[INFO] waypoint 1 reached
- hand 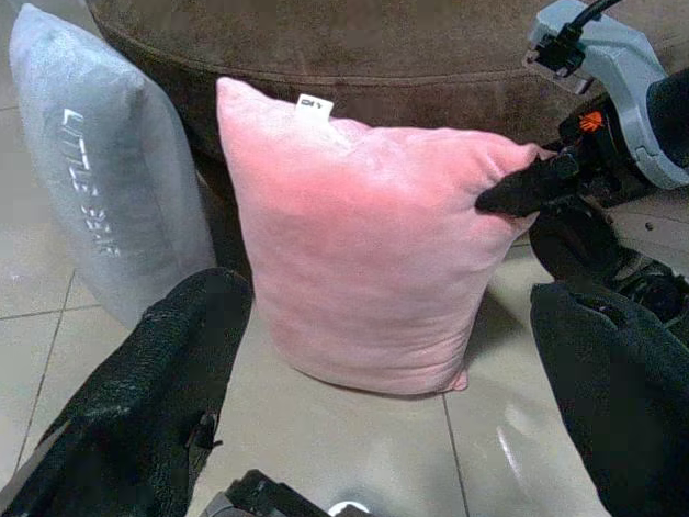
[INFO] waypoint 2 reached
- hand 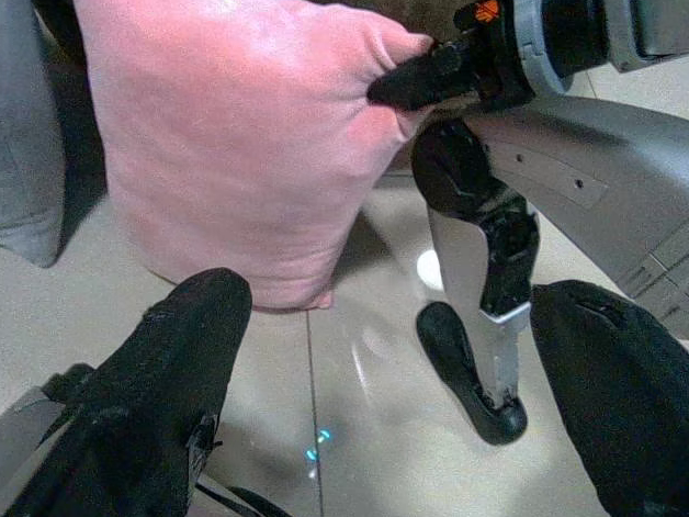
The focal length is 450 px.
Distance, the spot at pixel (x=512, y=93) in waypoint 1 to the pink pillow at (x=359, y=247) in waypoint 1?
Just about 17.8 centimetres.
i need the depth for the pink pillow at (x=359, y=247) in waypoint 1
I'd estimate 36.8 centimetres.
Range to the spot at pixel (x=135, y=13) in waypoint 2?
29.6 centimetres, roughly.
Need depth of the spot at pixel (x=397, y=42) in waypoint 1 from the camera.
I'd estimate 34.8 centimetres.
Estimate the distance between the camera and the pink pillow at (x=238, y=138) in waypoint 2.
Close to 33.7 centimetres.
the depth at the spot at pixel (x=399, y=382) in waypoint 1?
It's roughly 53.8 centimetres from the lens.
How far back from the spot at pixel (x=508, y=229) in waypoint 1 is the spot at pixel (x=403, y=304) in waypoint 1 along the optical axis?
Around 7.0 centimetres deeper.
